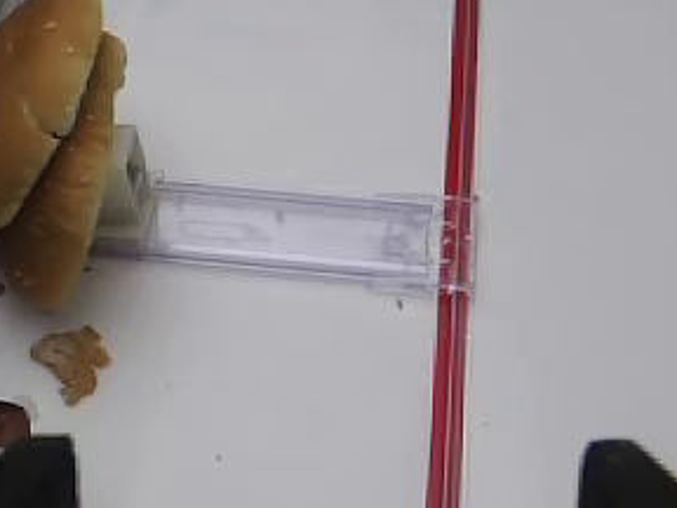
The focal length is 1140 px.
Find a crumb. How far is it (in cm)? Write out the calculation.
Pixel: (71, 351)
Opposite edges: (55, 373), (103, 338)
Apparent size = sqrt((103 - 55)**2 + (373 - 338)**2) = 59 px
Real size ~ 1.8 cm
Distance from the camera = focal length * real size / apparent size = 1140 * 1.8 / 59 = 34.8 cm
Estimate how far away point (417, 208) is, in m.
0.411
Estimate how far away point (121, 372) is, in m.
0.372
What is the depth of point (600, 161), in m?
0.424
